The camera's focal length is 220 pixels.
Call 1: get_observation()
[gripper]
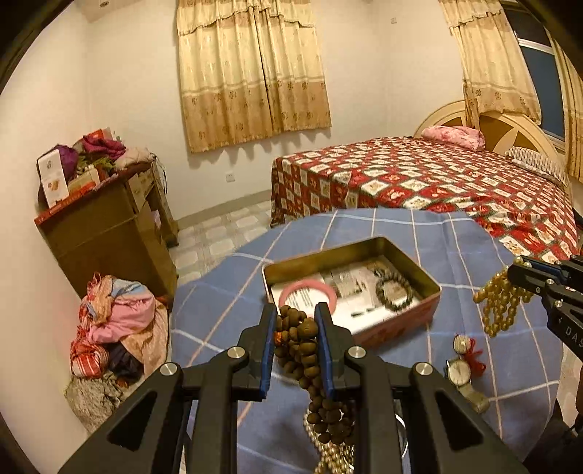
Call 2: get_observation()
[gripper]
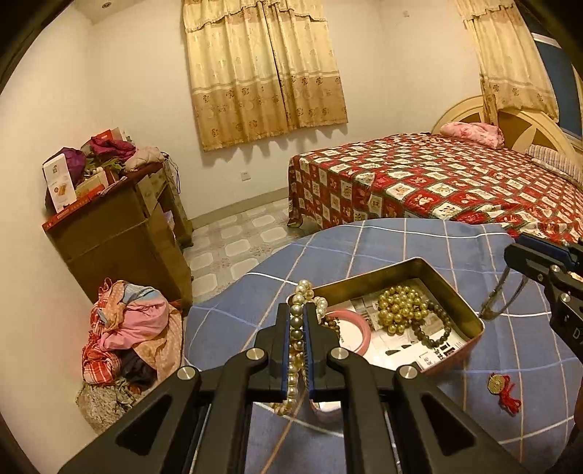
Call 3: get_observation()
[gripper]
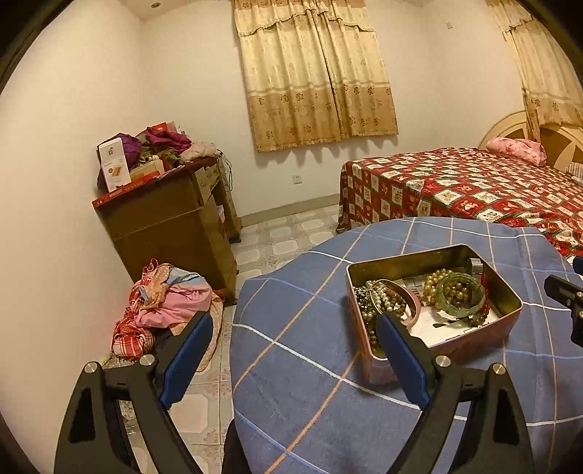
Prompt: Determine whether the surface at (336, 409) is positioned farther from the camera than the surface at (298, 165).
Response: No.

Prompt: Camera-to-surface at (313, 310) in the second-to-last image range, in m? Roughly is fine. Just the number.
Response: 0.1

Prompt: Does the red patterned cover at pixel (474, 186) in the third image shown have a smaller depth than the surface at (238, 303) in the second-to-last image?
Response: No.

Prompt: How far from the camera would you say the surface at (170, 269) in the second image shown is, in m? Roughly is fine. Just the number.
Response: 1.0

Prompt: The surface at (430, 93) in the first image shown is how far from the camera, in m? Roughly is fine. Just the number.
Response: 1.7

